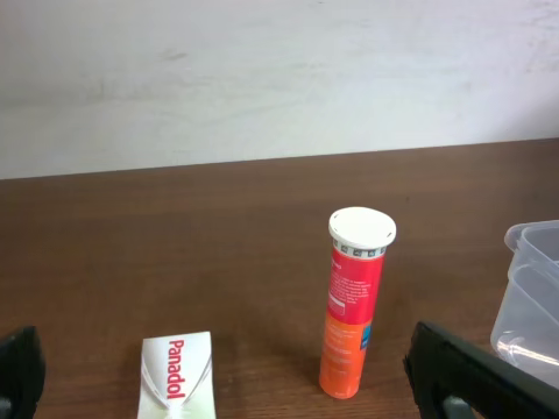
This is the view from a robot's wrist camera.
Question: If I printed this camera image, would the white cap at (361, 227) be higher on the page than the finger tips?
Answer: Yes.

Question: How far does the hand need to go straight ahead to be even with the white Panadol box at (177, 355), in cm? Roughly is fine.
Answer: Approximately 12cm.

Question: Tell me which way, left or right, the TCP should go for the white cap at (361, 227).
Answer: Right, I think.

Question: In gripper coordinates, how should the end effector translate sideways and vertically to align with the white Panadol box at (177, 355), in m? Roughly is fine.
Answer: You'd move 0.03m left and 0.13m down.

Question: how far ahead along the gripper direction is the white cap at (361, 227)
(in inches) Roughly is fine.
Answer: I'd say 4in.

